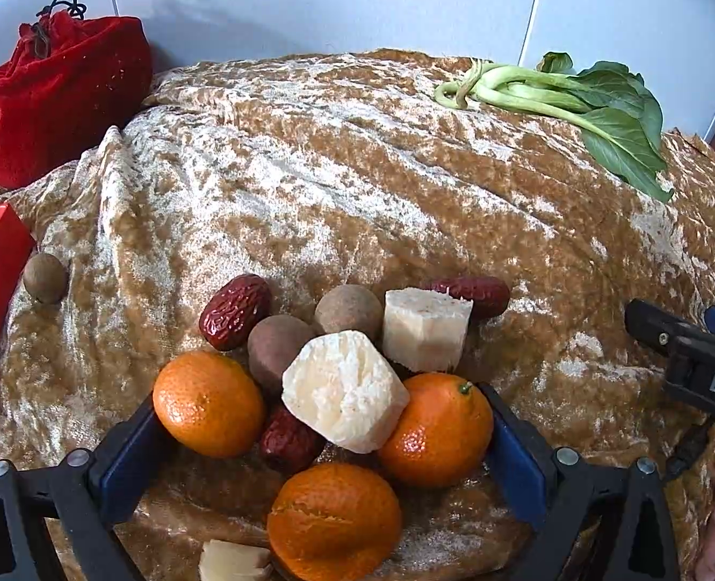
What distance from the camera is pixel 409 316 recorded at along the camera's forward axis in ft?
0.311

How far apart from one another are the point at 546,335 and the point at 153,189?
18.8cm

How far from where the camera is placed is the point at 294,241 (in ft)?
0.421

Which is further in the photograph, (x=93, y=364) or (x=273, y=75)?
(x=273, y=75)

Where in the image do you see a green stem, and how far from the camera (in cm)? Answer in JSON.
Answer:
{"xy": [465, 388], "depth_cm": 8.3}

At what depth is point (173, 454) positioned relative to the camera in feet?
0.271

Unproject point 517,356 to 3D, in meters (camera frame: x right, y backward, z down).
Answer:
(0.061, -0.113, 0.024)

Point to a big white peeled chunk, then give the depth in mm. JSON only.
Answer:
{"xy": [343, 390], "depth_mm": 78}

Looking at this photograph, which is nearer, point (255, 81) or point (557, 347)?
point (557, 347)

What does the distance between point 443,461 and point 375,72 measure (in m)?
0.254

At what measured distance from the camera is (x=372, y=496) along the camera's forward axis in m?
0.069

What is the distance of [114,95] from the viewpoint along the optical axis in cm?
15.0

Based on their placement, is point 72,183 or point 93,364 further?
point 72,183

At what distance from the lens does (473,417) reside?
0.079 m

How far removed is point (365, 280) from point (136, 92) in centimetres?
22.2

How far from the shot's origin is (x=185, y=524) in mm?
67

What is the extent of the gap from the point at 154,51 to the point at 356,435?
35.5cm

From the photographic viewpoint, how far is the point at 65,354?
89 millimetres

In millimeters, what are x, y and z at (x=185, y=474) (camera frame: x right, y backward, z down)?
(-51, -80, 57)

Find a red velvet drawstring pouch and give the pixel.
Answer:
(56, 93)
